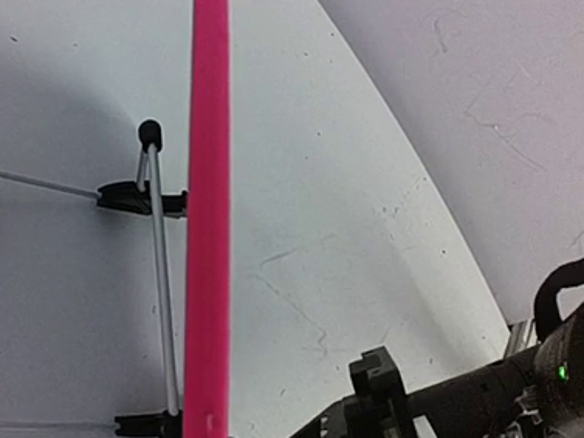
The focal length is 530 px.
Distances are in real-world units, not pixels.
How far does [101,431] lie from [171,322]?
93mm

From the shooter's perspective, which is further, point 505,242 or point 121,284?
point 505,242

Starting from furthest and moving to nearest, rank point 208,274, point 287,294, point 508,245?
point 508,245 > point 287,294 > point 208,274

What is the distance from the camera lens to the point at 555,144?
2.153ft

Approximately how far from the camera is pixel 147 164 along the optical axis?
367 millimetres

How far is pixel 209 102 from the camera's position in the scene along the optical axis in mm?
80

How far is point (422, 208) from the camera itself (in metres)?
0.681

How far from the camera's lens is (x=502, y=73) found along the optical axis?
652 millimetres

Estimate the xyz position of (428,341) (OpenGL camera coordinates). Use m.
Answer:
(0.159, -0.140, -0.586)

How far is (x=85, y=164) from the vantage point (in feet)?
1.154

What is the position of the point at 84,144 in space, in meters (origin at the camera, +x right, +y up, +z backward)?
(-0.149, 0.053, -0.356)

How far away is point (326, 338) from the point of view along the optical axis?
46.7cm

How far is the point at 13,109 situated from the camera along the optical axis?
12.69 inches

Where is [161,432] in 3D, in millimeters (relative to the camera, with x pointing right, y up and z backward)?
(-81, -140, -316)

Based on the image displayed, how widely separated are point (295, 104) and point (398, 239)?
197mm

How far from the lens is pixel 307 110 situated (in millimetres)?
573

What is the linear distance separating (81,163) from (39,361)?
0.470 ft

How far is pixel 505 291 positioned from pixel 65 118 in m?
0.676

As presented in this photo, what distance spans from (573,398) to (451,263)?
0.542m

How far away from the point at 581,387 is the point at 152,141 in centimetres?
31.2

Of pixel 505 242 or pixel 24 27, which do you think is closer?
pixel 24 27

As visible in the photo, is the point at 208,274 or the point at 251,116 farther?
the point at 251,116

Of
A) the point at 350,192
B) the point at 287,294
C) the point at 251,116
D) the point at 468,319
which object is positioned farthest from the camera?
the point at 468,319
